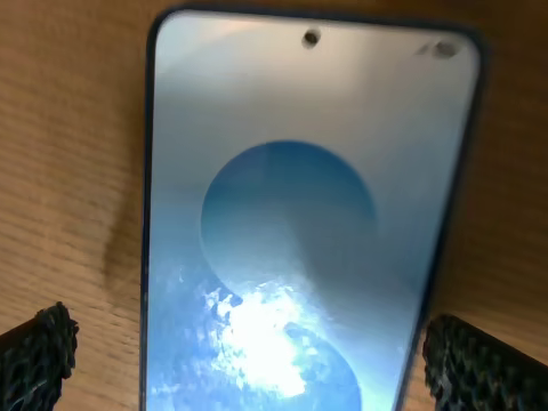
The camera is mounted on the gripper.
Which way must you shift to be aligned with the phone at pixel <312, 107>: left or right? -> right
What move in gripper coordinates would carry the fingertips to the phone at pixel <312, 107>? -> 0.6 inches to the right, 2.1 inches up and 0.8 inches forward
